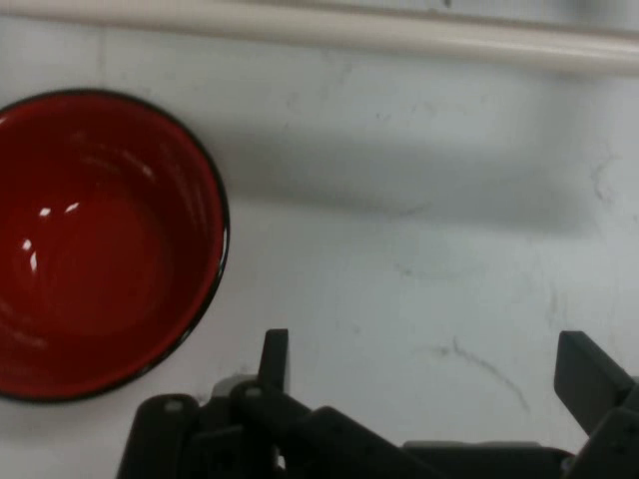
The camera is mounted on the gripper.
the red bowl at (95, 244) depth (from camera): 34.1 centimeters
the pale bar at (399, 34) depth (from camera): 25.0 centimeters
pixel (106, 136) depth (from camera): 32.2 centimeters
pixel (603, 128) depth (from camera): 36.8 centimeters
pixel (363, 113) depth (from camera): 36.8 centimeters
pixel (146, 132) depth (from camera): 31.2 centimeters
